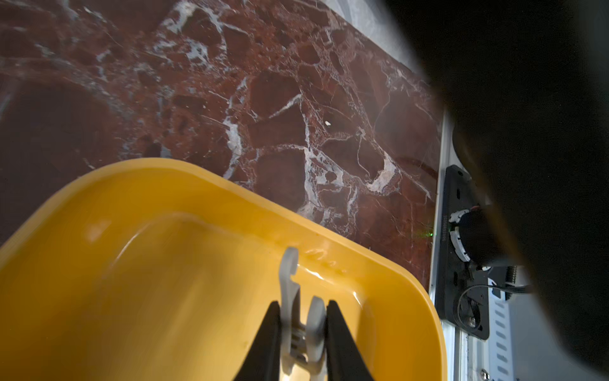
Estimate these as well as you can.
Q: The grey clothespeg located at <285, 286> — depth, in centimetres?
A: About 8.5 cm.
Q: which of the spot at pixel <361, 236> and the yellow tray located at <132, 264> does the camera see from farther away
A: The spot at pixel <361, 236>.
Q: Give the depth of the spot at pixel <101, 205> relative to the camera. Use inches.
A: About 4.5 in.
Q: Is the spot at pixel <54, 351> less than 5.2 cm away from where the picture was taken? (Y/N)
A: N.
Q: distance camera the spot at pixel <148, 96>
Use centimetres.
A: About 19.4 cm.
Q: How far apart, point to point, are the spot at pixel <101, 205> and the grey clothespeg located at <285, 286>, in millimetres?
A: About 109 mm.
